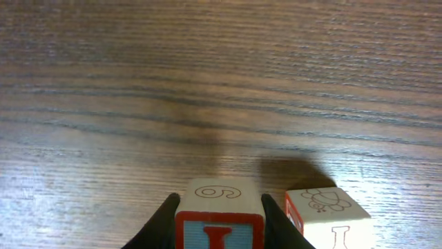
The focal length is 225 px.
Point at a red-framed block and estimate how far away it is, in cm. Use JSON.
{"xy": [221, 221], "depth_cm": 7.0}
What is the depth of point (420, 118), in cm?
11.9
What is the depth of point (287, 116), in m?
0.118
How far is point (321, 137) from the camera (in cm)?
12.1
